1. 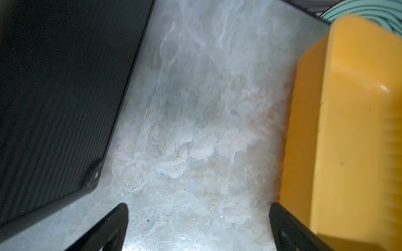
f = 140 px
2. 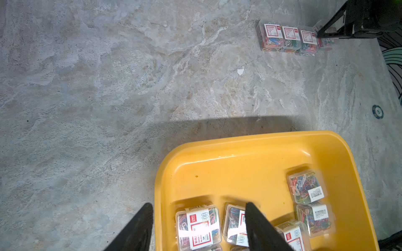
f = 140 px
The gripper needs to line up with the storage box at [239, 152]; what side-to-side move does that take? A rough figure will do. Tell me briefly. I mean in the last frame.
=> Around 8 centimetres to the right.
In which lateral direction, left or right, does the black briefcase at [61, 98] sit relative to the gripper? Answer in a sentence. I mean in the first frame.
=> For the black briefcase at [61, 98], it's left.
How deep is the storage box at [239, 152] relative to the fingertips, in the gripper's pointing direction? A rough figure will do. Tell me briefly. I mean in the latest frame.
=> Around 16 centimetres to go.
